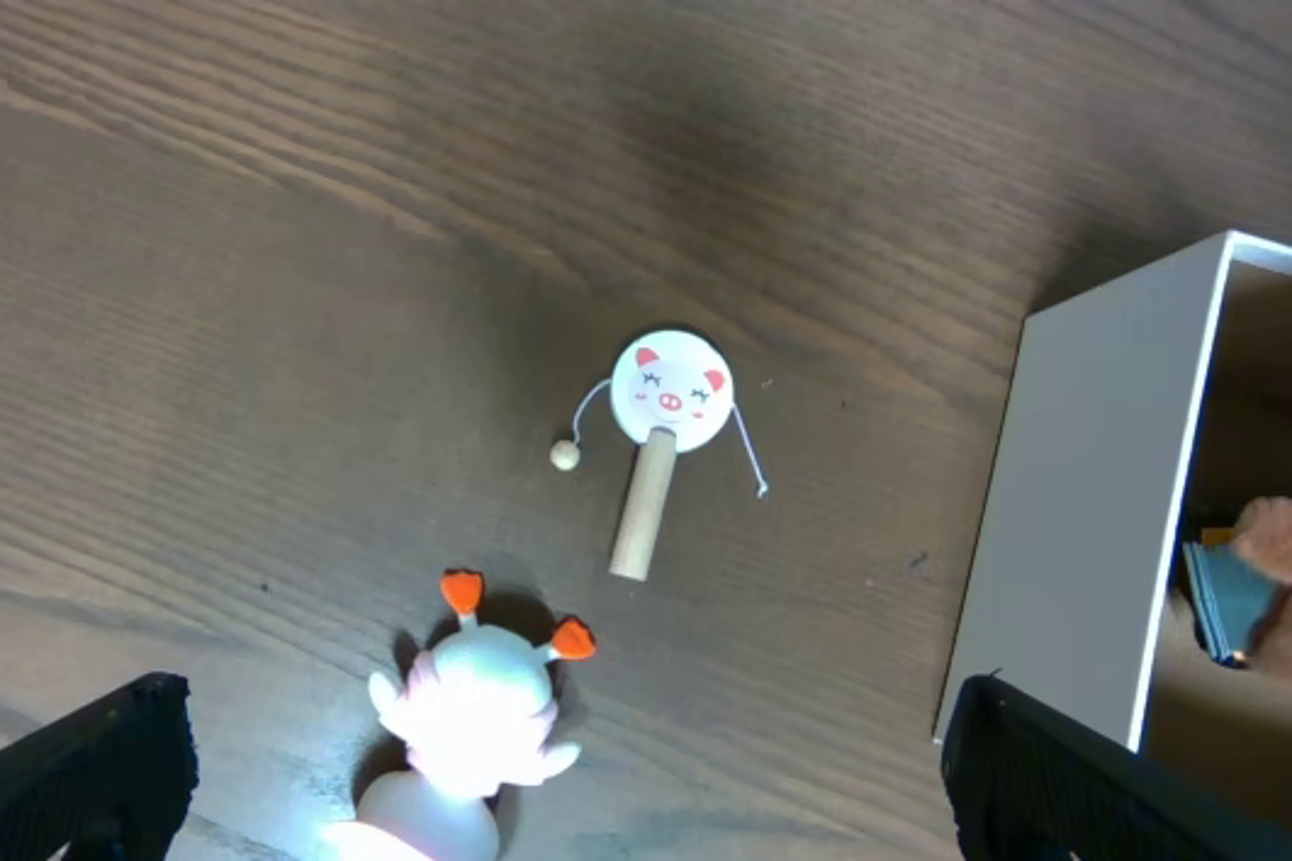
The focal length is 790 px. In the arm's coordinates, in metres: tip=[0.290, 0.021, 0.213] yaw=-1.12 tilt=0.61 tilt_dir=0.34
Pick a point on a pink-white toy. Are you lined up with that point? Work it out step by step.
Pink-white toy: pixel (473, 706)
Going straight down, the gripper lands at: (514, 609)
Offset right in the image ≈ -0.015 m
Offset up in the image ≈ -0.031 m
Image right, in the arm's axes = (cos(yaw), sin(yaw)) = (cos(-1.12), sin(-1.12)) = (0.436, -0.900)
Image up, in the arm's axes = (-sin(yaw), cos(yaw)) = (0.900, 0.436)
Move = offset right * image right + offset up * image up = -0.015 * (0.436, -0.900) + (-0.031) * (0.900, 0.436) = (-0.034, 0.000) m
Goal = tip + move = (0.290, 0.021) + (-0.034, 0.000) = (0.256, 0.021) m
Length of the move = sqrt((-0.034)^2 + 0.000^2) = 0.034 m
Lined up (within 0.02 m)? 0.034 >= 0.02, so no
